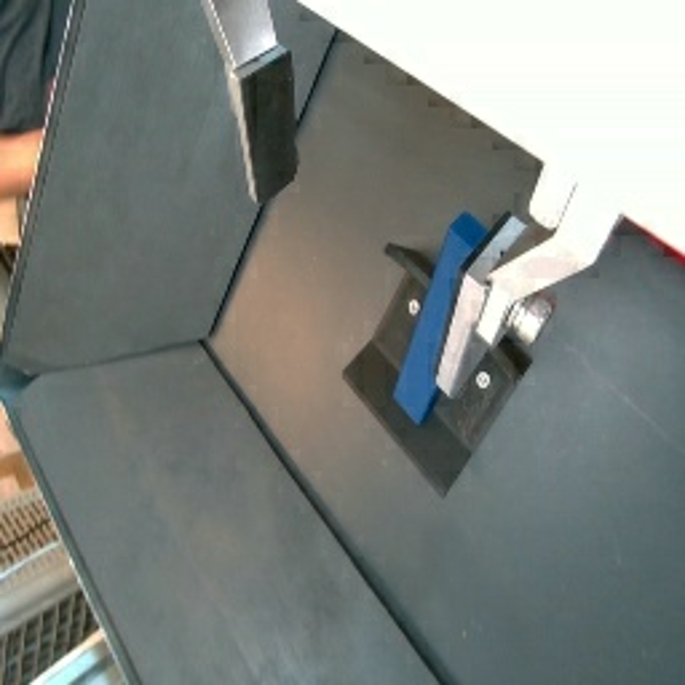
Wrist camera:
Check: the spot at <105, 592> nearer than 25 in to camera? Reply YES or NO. YES
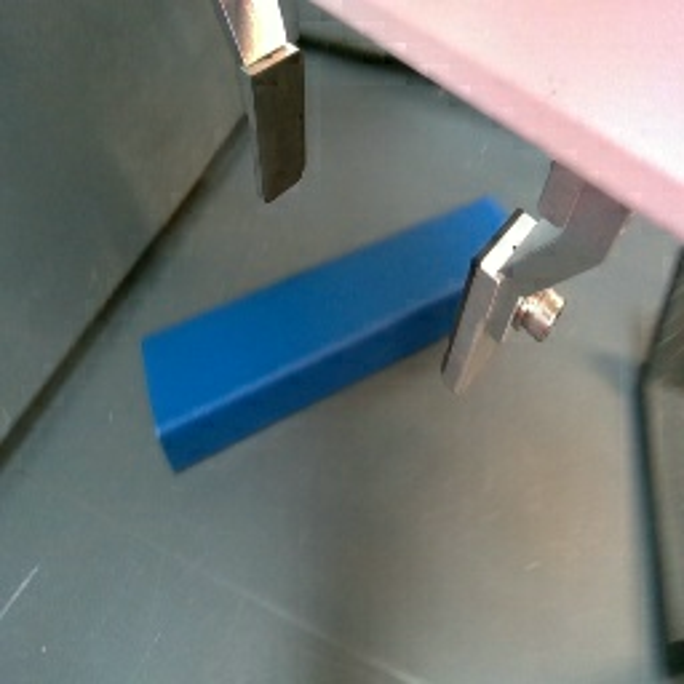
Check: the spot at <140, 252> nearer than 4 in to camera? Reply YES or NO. NO
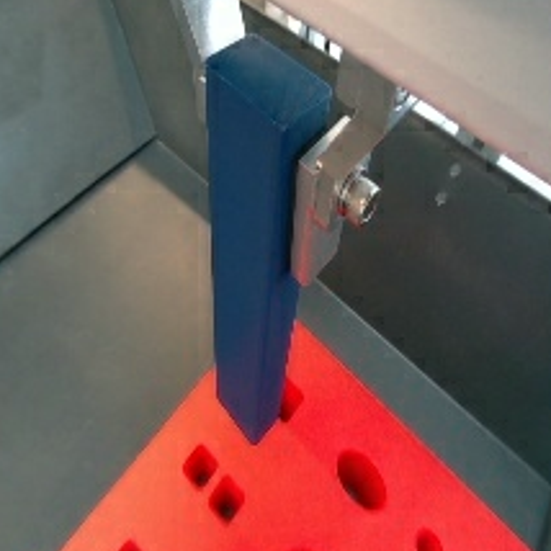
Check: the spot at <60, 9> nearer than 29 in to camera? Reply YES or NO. YES
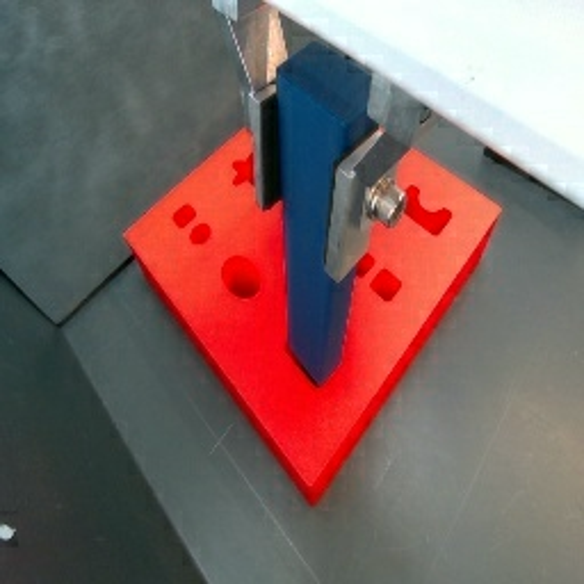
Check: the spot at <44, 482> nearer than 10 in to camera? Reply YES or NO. YES
